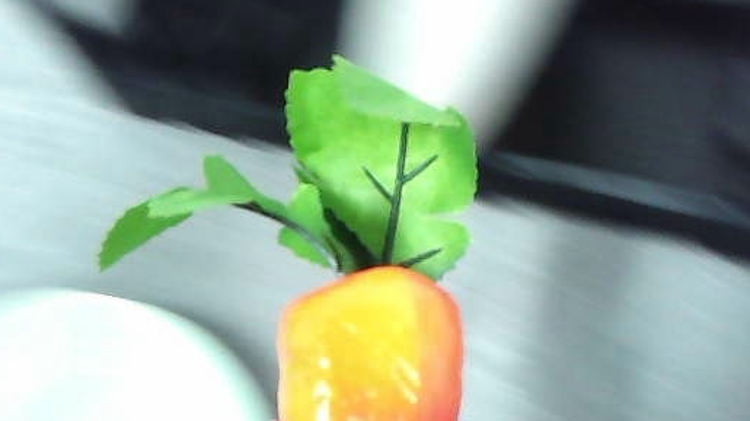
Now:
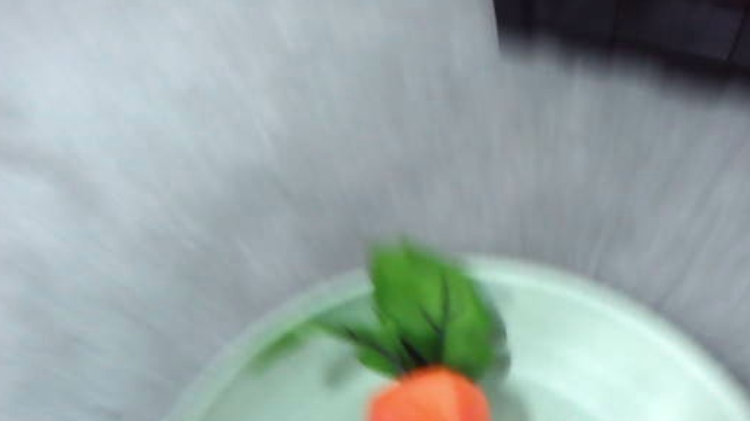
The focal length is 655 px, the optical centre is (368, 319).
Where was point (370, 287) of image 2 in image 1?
moved
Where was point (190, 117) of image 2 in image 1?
out of view
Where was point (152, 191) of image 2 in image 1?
out of view
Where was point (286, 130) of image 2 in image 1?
out of view
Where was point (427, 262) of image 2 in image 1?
moved
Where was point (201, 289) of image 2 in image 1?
out of view
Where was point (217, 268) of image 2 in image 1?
out of view
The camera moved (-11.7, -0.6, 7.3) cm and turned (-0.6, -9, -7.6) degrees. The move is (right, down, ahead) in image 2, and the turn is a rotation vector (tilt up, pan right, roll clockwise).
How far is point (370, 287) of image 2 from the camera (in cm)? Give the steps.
Match in image 1: it moved, so can't triangulate
Estimated depth ~ 21.5 cm
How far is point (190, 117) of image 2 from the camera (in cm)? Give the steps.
Match in image 1: out of view, so can't triangulate
Estimated depth ~ 33.4 cm
